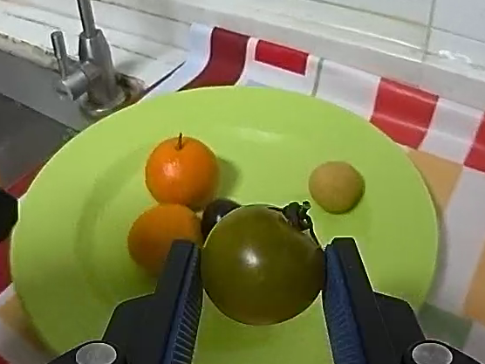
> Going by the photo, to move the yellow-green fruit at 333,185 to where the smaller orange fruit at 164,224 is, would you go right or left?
Left.
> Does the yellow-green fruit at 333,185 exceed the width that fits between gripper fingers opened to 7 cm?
No.
